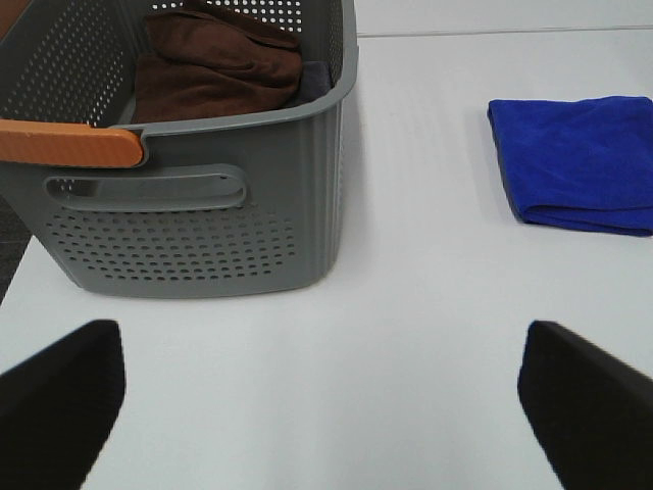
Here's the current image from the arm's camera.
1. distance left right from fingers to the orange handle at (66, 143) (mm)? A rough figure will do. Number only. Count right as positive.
-133
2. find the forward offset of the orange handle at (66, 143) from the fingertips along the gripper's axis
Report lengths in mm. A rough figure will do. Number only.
164
